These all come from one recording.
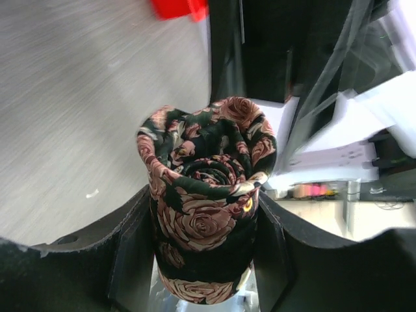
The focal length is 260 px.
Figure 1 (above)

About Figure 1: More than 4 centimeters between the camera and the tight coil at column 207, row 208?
Yes.
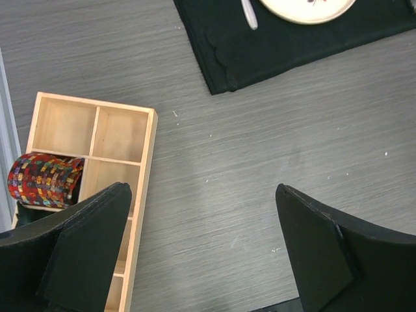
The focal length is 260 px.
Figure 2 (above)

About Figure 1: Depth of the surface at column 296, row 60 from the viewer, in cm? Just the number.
18.1
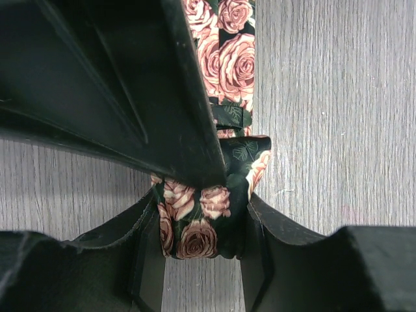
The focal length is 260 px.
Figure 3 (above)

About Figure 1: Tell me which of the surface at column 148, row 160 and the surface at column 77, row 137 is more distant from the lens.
surface at column 77, row 137
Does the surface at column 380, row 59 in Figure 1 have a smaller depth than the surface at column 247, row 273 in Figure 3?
No.
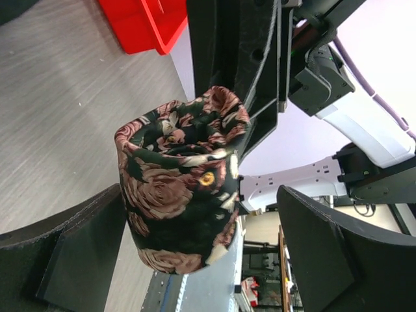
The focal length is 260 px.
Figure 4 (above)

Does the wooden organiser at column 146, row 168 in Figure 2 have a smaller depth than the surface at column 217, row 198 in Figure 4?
No.
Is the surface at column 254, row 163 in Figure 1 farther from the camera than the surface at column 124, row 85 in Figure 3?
Yes.
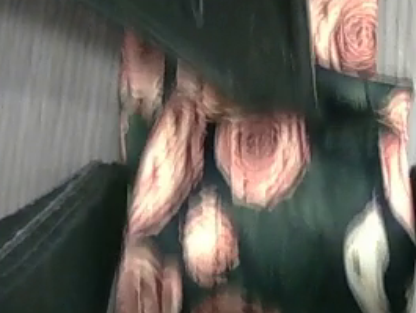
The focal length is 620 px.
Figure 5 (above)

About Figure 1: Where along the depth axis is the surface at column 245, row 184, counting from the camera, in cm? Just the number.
8.9
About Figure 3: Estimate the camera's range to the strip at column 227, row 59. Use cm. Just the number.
11.4
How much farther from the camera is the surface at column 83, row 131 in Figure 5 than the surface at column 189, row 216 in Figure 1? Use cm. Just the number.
6.7
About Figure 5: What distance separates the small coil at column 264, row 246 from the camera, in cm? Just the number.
13.9
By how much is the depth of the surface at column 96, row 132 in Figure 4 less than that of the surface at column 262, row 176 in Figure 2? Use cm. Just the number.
6.2
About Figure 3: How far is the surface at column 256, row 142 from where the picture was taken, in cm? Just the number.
12.0
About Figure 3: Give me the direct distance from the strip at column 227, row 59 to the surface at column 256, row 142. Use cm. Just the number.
4.0
